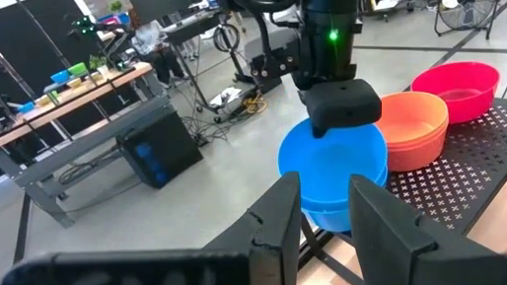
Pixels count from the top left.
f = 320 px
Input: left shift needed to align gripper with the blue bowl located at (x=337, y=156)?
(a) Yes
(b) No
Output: (b)
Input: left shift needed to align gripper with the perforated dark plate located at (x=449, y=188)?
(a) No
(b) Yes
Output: (a)
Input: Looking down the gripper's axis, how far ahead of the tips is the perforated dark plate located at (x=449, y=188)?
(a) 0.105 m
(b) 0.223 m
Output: (b)
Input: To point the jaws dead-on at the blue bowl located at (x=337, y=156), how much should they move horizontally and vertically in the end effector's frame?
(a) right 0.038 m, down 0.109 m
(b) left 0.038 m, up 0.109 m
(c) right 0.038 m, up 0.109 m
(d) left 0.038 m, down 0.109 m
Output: (a)
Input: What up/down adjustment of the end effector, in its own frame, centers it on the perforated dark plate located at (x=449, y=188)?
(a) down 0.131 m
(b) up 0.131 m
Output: (a)
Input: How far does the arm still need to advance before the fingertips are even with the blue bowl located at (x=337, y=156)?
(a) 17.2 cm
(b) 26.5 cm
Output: (b)
